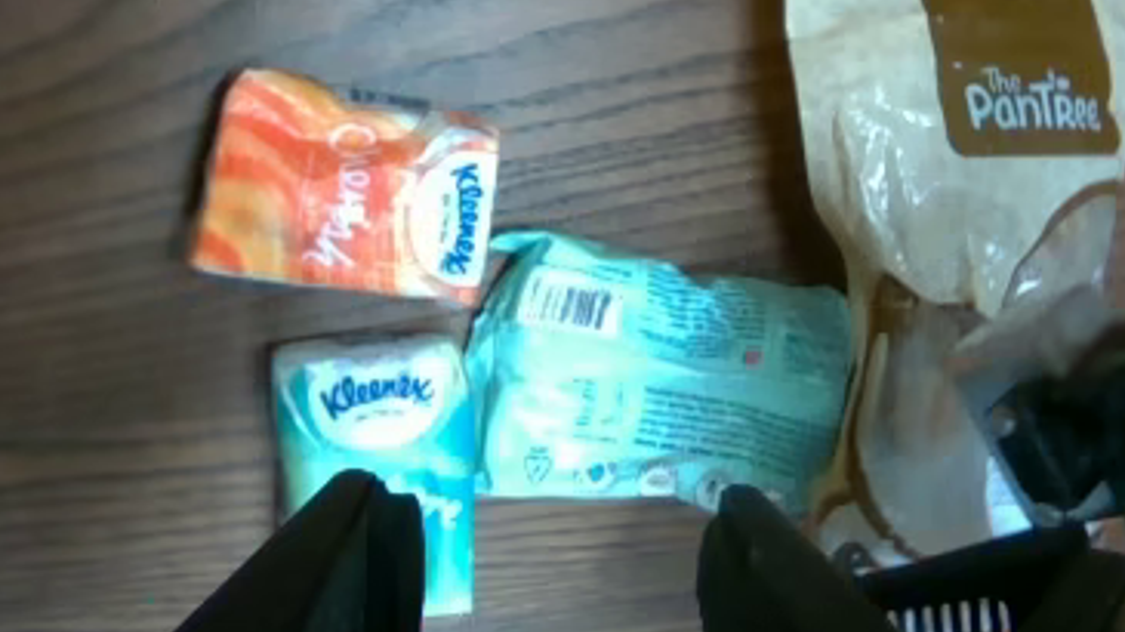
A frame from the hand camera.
**Question:** Measure the orange box for me, longest side. (Unit: millimetres) Tell me briefly.
**Answer:** Around 73 mm, longest side.

**Question:** Judging by the image, how wide do you think the orange box is, in millimetres? Tell me briefly.
**Answer:** About 51 mm.

**Question:** Need depth of the orange box from the camera. (Unit: millimetres) Tell me briefly.
**Answer:** Maybe 257 mm.

